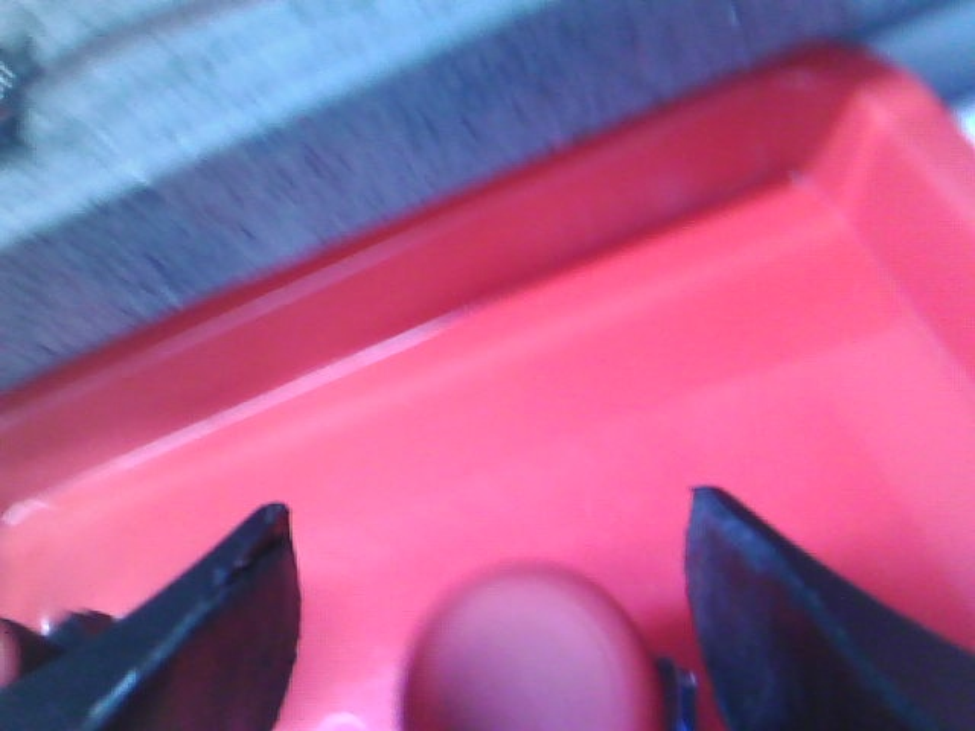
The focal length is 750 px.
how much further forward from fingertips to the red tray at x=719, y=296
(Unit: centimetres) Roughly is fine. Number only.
11
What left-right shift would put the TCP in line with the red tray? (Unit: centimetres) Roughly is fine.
right: 6
